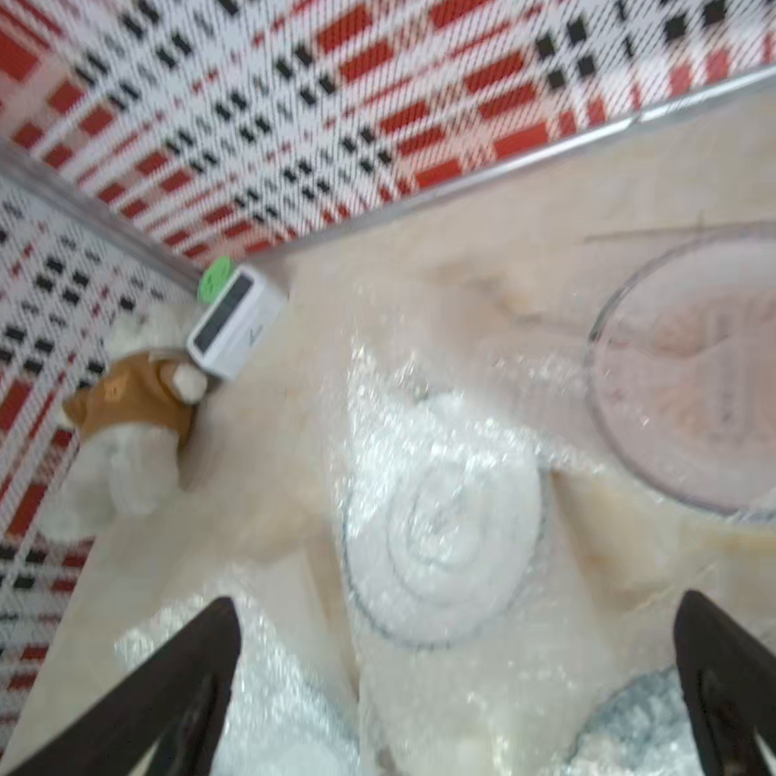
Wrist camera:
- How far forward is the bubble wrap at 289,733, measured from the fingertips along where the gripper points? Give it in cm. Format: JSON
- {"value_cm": 12.8}
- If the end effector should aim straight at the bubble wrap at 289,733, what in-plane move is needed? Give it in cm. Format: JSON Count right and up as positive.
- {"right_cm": -12.2, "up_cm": -29.6}
